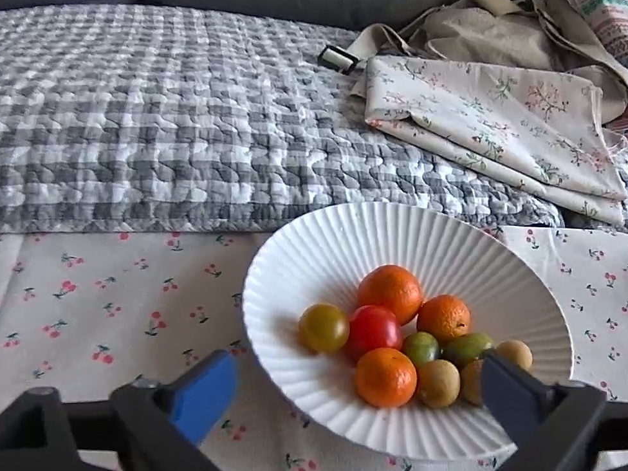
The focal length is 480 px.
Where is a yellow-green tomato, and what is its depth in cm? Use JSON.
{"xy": [323, 329], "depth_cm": 27.1}
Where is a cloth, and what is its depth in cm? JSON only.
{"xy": [527, 128], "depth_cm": 54.3}
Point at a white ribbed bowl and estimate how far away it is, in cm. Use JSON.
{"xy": [320, 256], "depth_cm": 33.7}
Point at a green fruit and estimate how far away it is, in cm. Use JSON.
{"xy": [462, 349], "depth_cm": 28.6}
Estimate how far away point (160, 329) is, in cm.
28.7
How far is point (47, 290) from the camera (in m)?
0.287
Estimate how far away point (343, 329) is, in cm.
27.5
